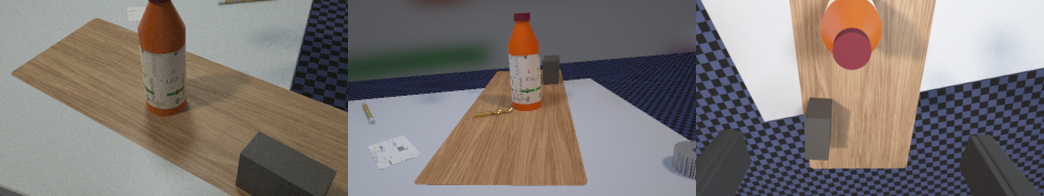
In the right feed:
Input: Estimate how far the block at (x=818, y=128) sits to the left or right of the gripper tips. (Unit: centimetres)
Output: Looks like 5.9 cm left.
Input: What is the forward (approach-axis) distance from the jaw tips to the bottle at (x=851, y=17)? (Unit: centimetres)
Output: Around 14.7 cm to go.
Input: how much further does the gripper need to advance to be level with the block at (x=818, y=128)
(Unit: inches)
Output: Close to 9.3 in.
